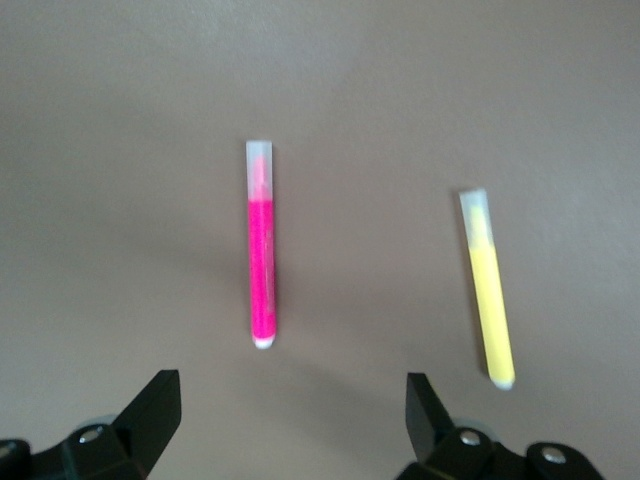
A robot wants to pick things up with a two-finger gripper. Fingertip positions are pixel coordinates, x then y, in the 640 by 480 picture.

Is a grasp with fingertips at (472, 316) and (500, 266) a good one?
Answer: No

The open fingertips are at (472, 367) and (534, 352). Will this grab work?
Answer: No

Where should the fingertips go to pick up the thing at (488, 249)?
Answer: [[457, 298], [515, 285]]

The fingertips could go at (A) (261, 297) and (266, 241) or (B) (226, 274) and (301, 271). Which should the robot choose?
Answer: B

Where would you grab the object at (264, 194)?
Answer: [[234, 267], [292, 273]]

